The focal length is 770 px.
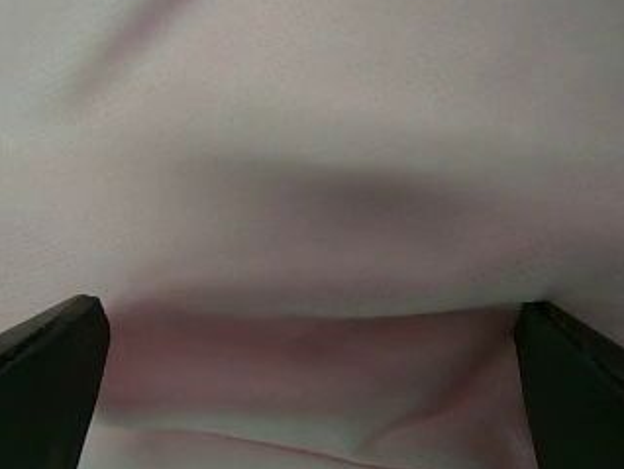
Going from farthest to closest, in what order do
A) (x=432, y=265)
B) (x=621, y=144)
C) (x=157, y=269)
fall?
(x=157, y=269) > (x=432, y=265) > (x=621, y=144)

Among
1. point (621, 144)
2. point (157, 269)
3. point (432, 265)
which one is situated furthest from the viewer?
point (157, 269)

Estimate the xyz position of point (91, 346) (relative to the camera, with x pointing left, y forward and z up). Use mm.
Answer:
(41, 144, -21)

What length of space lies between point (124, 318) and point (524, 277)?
0.092 meters

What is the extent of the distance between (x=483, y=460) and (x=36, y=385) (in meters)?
0.089

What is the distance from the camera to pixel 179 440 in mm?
192

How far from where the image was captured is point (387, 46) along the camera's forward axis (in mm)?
135

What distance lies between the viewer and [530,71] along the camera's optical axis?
0.128 meters

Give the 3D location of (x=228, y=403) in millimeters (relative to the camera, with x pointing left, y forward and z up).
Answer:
(19, 175, -38)

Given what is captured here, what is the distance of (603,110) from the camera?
12.7cm

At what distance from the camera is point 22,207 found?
17.8 centimetres

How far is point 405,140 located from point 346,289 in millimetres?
34

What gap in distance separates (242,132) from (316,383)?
0.056 metres

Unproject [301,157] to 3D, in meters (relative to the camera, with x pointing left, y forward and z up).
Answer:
(0.002, 0.149, 0.015)

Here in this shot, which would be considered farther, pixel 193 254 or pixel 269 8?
pixel 193 254

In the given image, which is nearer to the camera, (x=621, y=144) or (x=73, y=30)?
(x=621, y=144)

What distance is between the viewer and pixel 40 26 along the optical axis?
0.156 metres

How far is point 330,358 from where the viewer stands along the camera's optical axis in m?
0.164

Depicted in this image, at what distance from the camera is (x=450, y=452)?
159 mm

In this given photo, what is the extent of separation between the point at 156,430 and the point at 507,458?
85mm

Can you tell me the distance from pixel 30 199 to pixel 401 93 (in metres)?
0.090

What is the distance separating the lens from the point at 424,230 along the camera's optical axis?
147 mm
